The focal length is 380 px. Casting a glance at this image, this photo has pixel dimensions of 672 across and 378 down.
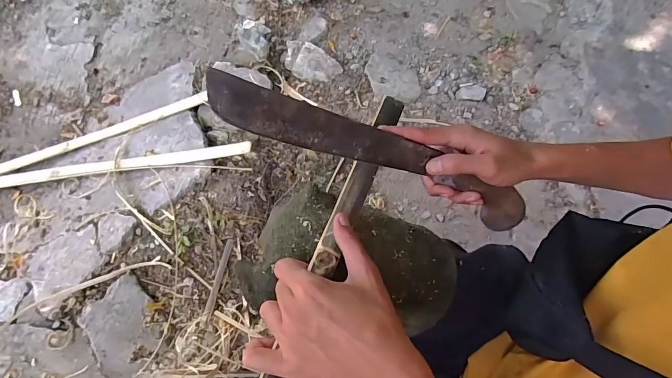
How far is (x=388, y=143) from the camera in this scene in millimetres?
407

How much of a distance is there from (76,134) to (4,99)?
29.0 cm

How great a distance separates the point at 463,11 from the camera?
1247mm

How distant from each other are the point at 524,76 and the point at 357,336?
112.4cm

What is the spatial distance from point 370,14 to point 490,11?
0.394 metres

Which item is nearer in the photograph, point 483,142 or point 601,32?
point 483,142

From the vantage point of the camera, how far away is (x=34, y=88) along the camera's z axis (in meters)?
1.180

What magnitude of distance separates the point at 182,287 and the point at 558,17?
1374mm

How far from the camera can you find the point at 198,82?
113.6 cm

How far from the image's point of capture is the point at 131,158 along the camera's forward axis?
38.67 inches

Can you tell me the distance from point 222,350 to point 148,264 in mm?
253

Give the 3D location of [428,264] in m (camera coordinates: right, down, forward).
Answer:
(0.106, 0.086, 0.439)

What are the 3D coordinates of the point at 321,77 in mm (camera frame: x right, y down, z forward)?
(-43, -321, 1112)

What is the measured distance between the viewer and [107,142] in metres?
1.045

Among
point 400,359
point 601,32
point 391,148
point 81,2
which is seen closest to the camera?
point 400,359

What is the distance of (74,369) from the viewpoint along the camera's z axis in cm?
77.7

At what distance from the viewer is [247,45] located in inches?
44.01

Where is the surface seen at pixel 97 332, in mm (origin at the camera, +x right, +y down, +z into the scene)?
(-501, 300, 807)

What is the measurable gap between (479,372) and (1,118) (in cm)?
140.1

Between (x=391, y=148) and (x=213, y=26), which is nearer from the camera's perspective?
(x=391, y=148)

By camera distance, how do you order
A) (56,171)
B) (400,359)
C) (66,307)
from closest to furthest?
(400,359) < (66,307) < (56,171)

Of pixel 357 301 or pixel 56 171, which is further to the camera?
pixel 56 171

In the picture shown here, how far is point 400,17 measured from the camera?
4.067 ft
